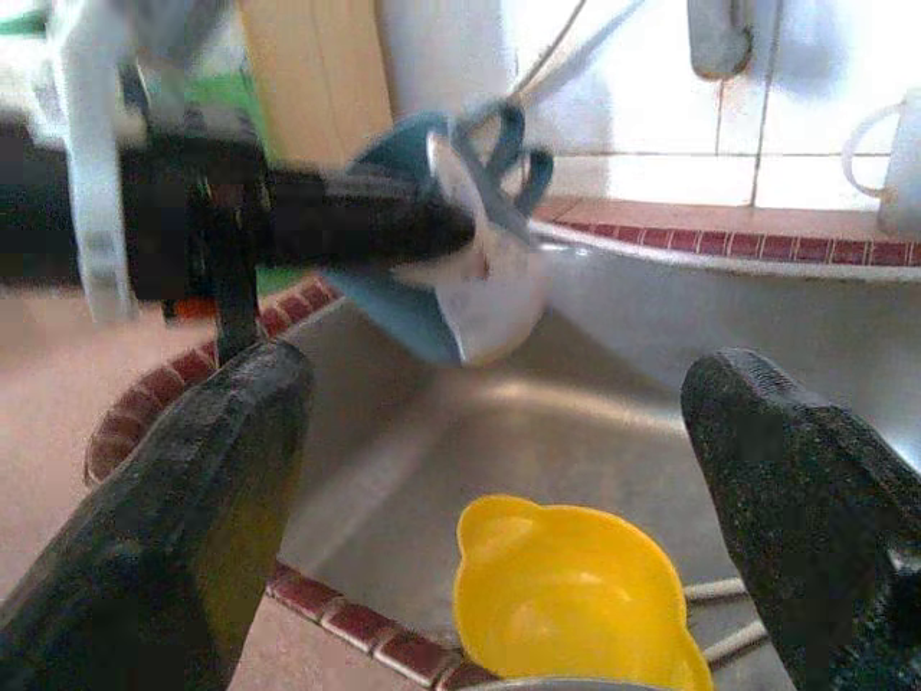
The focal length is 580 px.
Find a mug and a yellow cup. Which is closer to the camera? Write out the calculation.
Mug: pixel (900, 195), depth ≈ 34.0 cm
Yellow cup: pixel (567, 590), depth ≈ 30.5 cm
Depths: 30.5 < 34.0
Answer: yellow cup
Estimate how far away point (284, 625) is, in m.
0.17
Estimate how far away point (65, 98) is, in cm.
12.7
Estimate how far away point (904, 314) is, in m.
0.32
